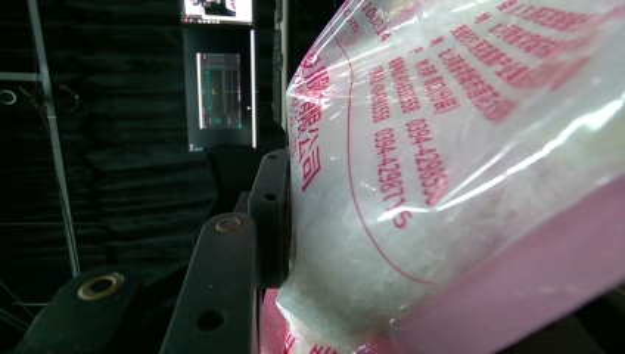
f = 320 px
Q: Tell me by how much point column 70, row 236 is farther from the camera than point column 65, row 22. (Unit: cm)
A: Roughly 29 centimetres.
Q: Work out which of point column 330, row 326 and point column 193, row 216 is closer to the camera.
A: Point column 330, row 326 is the nearer one.
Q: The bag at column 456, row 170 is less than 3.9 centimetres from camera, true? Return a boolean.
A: False
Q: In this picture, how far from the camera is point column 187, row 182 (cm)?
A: 200 centimetres.
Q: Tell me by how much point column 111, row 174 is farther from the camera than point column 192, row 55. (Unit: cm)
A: Depth difference is 39 centimetres.
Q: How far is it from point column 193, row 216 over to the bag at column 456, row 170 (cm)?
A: Best guess: 215 centimetres.
